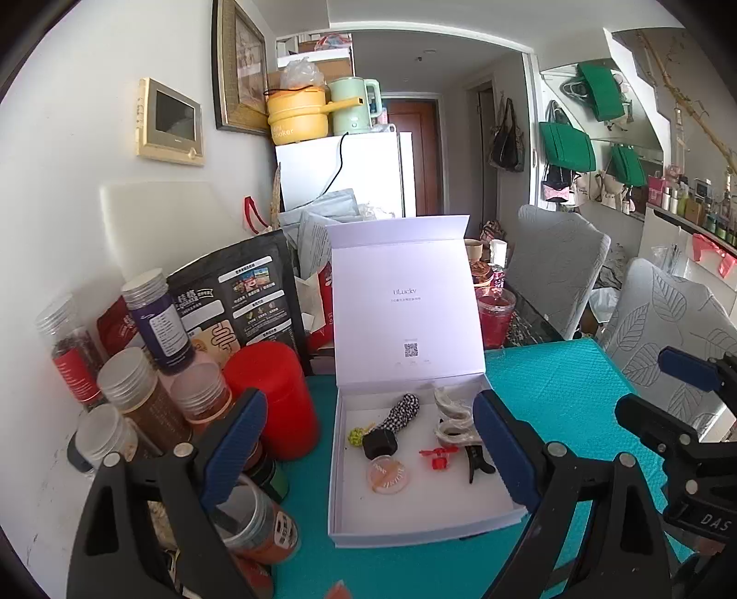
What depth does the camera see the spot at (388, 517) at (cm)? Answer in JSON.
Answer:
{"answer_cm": 27.2}
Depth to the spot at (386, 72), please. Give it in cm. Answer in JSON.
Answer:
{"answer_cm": 224.6}
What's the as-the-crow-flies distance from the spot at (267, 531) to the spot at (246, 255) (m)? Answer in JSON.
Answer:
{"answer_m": 0.347}
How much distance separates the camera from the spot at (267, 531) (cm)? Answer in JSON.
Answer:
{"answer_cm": 19.6}
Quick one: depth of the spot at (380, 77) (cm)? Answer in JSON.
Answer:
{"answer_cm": 238.7}
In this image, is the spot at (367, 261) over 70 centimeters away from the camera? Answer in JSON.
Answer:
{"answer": false}
